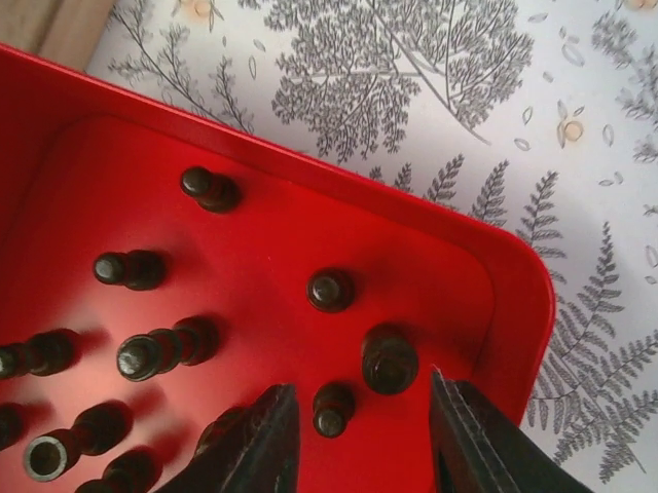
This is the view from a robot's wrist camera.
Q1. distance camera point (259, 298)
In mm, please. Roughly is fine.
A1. I'd estimate 168mm.

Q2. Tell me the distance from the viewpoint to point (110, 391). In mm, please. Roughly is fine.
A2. About 170mm.

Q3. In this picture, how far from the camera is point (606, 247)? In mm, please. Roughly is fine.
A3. Depth: 163mm.

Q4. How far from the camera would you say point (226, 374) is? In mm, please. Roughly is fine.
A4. Maybe 167mm.

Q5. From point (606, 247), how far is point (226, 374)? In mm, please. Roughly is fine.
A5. That's roughly 153mm.

